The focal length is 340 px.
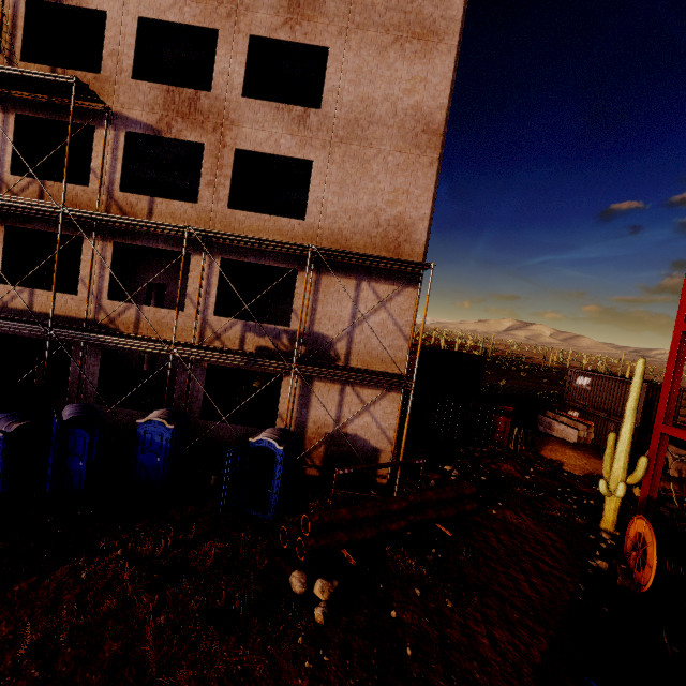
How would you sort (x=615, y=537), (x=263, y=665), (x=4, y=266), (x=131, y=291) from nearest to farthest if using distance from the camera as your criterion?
(x=263, y=665) < (x=615, y=537) < (x=4, y=266) < (x=131, y=291)

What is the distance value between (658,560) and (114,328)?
1781cm

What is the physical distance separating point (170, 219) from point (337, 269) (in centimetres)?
641

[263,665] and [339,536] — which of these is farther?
[339,536]

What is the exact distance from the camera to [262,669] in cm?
582

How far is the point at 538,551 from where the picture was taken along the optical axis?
10.5 m

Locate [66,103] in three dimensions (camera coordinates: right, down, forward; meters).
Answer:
(-9.99, -8.67, 12.41)

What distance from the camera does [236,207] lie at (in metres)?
14.7

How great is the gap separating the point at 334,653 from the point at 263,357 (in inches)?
327

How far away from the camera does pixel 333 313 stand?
12.9 m

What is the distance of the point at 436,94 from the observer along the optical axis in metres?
12.5

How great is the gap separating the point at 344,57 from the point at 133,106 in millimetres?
7853

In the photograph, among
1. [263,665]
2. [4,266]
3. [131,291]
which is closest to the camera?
[263,665]

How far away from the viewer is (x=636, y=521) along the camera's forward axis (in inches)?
372

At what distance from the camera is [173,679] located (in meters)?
5.49

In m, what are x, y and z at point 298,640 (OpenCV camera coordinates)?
(-0.83, 5.55, 6.40)

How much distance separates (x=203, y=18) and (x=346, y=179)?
760 cm

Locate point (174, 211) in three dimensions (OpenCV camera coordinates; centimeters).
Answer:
(-623, -485, 1266)

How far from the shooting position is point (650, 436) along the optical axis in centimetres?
2067

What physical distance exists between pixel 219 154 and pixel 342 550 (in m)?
13.6

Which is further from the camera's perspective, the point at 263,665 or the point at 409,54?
the point at 409,54

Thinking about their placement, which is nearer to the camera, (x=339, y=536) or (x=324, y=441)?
(x=339, y=536)

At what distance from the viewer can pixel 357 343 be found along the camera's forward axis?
13000 mm
